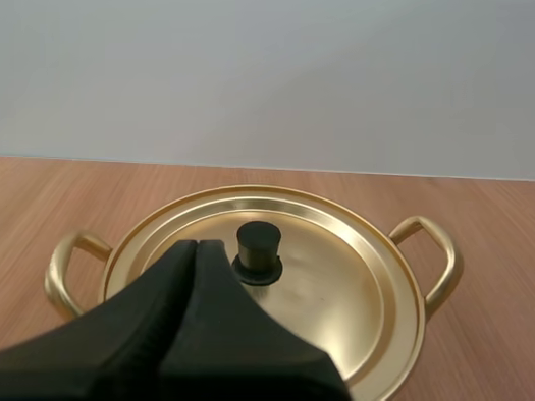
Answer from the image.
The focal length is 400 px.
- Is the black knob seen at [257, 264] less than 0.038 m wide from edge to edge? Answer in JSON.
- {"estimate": true}
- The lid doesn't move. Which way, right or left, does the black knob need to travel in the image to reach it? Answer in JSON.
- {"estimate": "right"}
